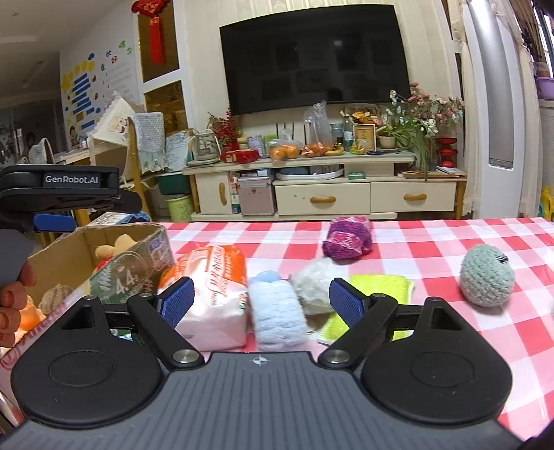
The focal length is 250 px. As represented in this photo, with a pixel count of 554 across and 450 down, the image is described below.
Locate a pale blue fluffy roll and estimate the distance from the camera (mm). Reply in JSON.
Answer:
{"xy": [277, 313], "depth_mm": 223}

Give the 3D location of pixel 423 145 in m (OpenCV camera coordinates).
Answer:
(0.866, -0.394, 1.169)

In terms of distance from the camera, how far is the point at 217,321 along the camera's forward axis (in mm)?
228

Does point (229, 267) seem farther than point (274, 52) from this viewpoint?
No

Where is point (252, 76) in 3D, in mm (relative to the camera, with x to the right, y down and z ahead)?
(-71, -890, 1457)

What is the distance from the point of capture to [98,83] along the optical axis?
184.5 centimetres

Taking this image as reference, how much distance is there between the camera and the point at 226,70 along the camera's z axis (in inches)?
58.45

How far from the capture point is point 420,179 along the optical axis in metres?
1.17

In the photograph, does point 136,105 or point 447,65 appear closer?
point 447,65

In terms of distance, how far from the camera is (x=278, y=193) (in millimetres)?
1425

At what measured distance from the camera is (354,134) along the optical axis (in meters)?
1.33

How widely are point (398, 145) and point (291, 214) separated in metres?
0.74

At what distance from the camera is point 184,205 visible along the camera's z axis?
5.610 feet

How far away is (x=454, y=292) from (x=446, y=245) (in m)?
0.13

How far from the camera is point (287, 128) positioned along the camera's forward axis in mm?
1576

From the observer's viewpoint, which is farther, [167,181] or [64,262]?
[167,181]

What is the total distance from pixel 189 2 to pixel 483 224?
2174 mm

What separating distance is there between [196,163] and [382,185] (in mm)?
1125
